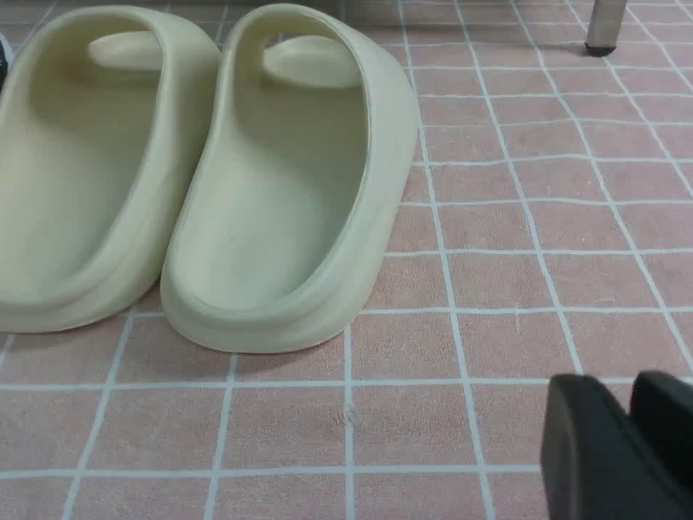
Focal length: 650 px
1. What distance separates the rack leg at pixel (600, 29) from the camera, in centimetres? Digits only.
48.6
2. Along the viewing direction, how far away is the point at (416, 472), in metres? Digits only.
0.243
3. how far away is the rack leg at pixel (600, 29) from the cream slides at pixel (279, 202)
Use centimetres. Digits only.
30.3
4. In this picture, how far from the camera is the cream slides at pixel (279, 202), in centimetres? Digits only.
33.4
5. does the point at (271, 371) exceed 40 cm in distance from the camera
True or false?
false
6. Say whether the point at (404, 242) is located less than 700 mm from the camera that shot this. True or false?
true
